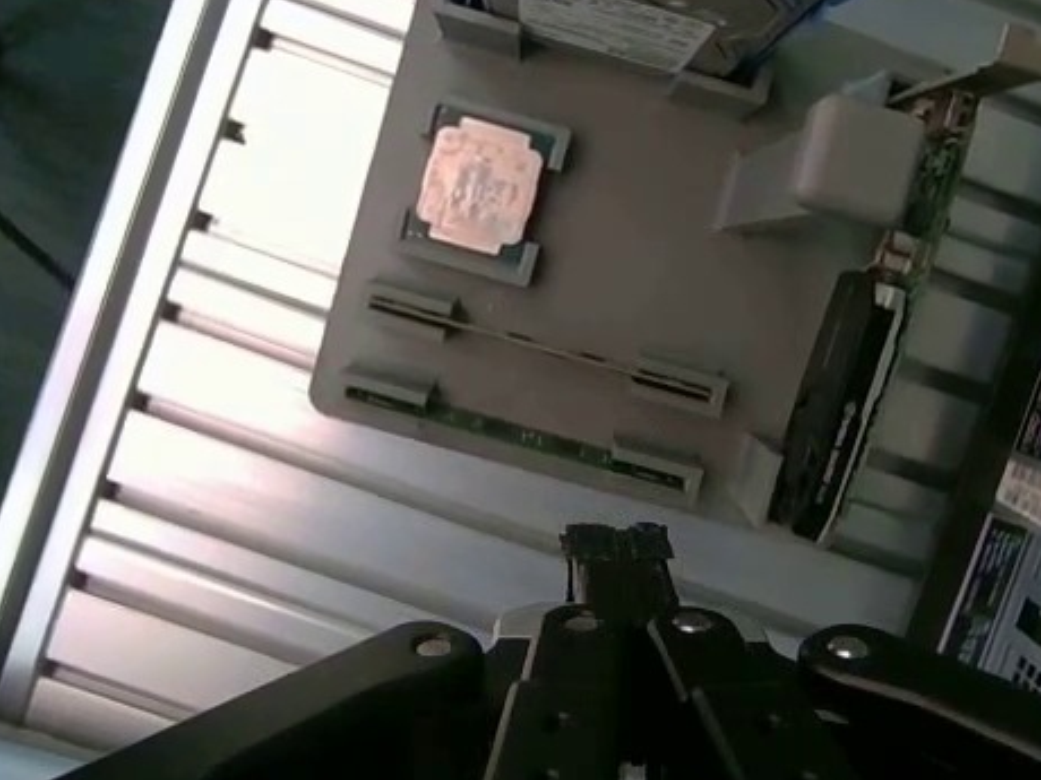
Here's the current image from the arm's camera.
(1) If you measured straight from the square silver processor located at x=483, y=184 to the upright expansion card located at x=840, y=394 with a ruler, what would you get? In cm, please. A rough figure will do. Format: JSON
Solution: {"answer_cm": 15}
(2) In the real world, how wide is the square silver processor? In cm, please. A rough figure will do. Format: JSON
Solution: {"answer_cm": 4}
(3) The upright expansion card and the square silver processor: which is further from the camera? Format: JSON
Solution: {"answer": "square silver processor"}
